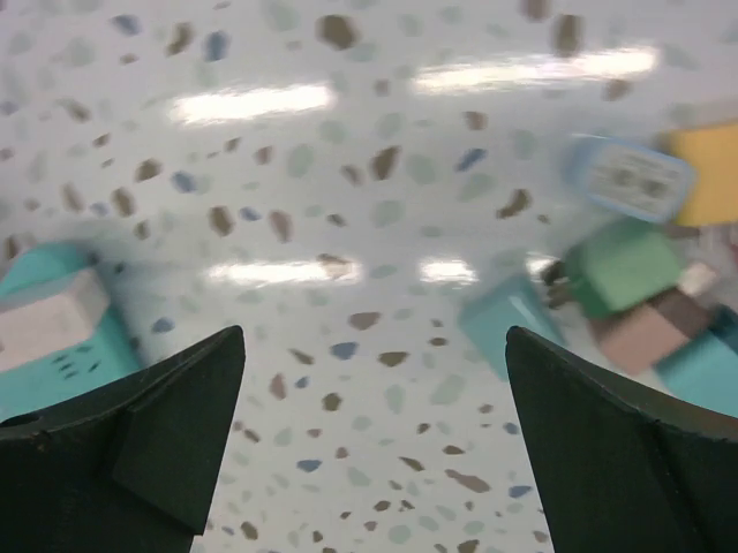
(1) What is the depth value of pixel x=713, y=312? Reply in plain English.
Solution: The distance between the lens and pixel x=713, y=312 is 8.4 inches.
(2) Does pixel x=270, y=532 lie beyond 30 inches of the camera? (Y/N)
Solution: N
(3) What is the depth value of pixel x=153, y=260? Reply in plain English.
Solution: Judging by eye, pixel x=153, y=260 is 12.0 inches from the camera.
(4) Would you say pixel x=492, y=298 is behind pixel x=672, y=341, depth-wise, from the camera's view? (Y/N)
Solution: Y
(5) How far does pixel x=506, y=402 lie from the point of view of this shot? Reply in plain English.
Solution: The z-distance from the camera to pixel x=506, y=402 is 11.0 inches.
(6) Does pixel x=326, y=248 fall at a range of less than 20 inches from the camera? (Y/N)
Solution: Y
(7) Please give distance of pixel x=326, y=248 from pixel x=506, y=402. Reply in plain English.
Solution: The real-world distance between pixel x=326, y=248 and pixel x=506, y=402 is approximately 5.7 inches.
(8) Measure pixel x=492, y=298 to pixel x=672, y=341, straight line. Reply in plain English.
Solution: As the crow flies, pixel x=492, y=298 to pixel x=672, y=341 is 3.4 inches.
